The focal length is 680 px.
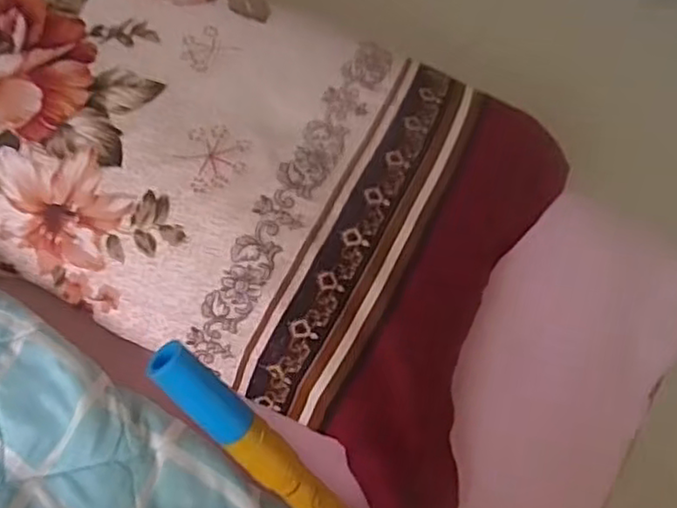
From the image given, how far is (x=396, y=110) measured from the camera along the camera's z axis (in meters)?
0.574

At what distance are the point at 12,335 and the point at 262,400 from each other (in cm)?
19.8

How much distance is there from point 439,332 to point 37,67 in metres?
0.389

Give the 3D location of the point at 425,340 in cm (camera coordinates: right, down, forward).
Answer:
(6.0, 6.5, 52.9)

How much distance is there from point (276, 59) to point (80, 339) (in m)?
0.301

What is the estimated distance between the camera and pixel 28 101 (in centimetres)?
52.1

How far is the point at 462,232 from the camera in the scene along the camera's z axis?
56.8 cm

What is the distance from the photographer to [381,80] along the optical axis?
58.6cm

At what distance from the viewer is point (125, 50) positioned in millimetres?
552

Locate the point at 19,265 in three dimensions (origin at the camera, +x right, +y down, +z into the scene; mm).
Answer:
(-271, 10, 537)

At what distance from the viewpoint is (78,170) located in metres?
0.510

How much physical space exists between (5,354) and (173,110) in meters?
0.232

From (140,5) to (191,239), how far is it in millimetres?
230

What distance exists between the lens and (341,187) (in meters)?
0.528

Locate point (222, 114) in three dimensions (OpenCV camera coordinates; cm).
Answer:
(-9.6, -11.2, 53.8)

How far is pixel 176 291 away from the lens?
505mm

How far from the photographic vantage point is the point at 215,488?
17.95 inches

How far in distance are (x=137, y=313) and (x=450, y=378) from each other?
9.79 inches
